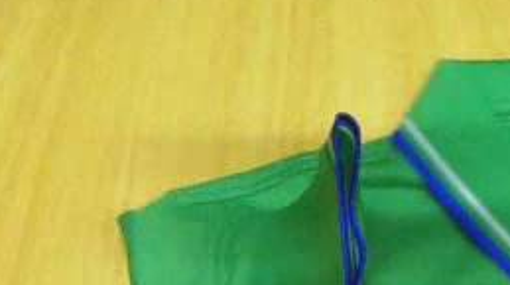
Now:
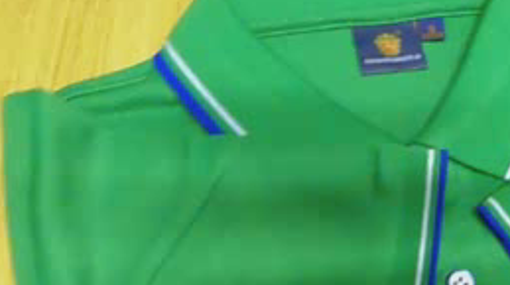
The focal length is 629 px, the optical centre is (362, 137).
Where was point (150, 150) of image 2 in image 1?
[395, 232]
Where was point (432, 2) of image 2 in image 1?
out of view
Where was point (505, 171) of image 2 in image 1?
out of view
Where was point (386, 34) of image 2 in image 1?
out of view
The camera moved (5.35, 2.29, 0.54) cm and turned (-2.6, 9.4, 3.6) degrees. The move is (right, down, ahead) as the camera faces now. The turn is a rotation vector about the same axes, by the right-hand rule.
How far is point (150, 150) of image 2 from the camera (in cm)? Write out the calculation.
Same point in image 1: (395, 232)
Lens distortion: too large to triangulate
Depth by eye ≈ 21.5 cm
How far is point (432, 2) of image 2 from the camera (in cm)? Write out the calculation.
Same point in image 1: out of view, so can't triangulate
Depth by eye ≈ 26.2 cm
